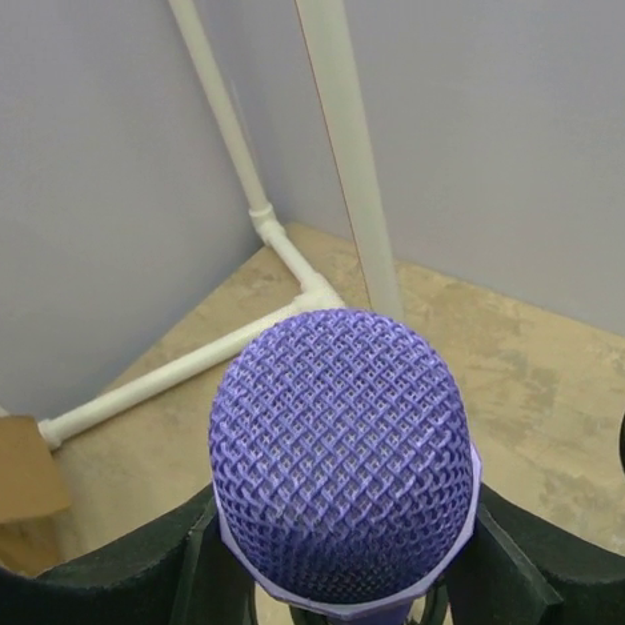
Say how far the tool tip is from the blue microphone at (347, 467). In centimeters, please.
The fingertips are 6.2 cm from the blue microphone at (347, 467).
